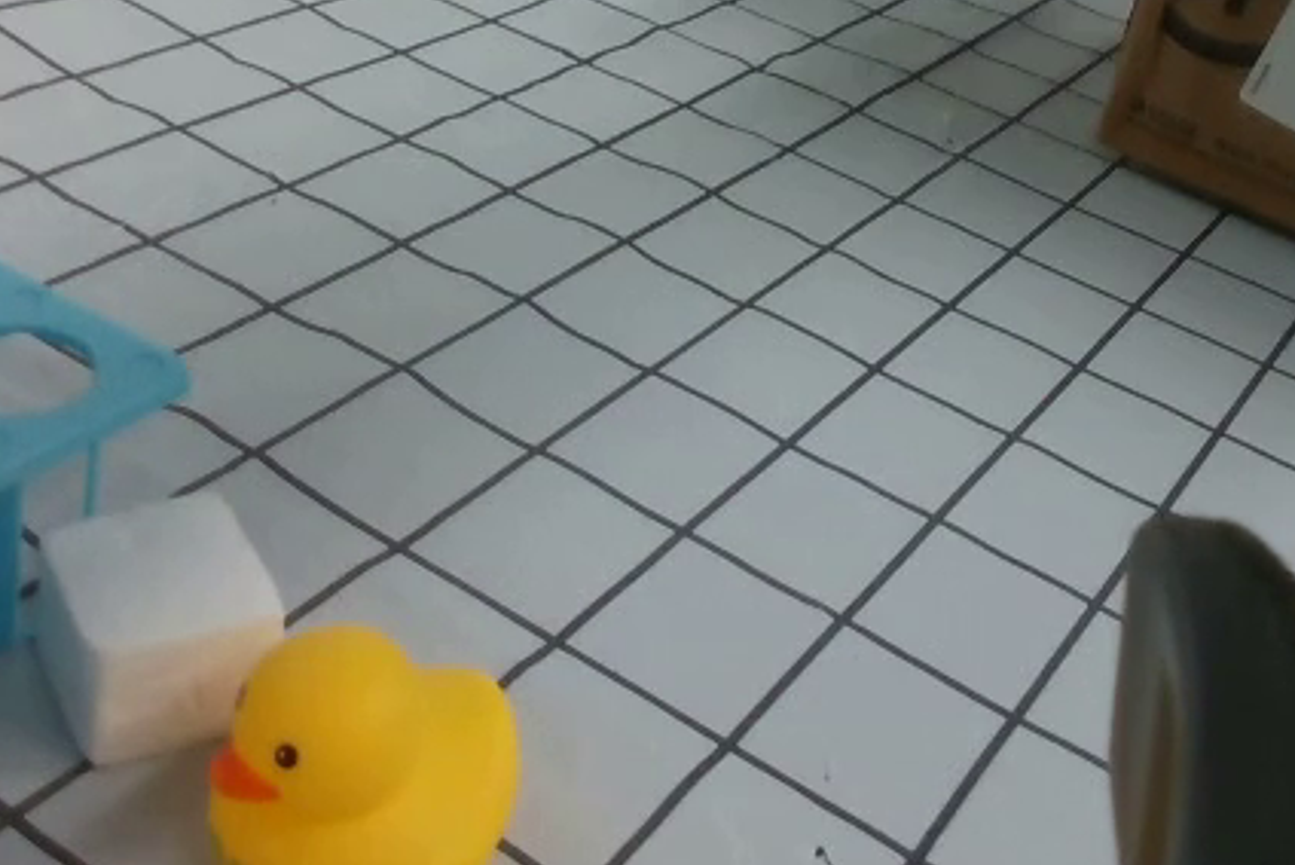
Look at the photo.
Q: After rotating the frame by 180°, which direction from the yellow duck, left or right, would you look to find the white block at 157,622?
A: right
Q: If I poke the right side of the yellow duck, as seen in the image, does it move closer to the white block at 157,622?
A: yes
